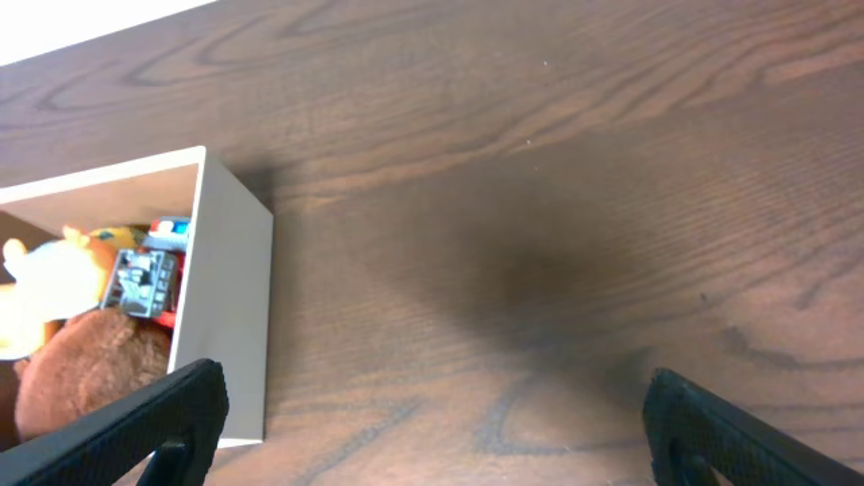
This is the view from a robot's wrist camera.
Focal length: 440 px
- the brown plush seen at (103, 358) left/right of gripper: Left.
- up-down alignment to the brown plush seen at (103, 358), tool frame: 10 cm down.
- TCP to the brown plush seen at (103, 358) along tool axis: 13 cm.
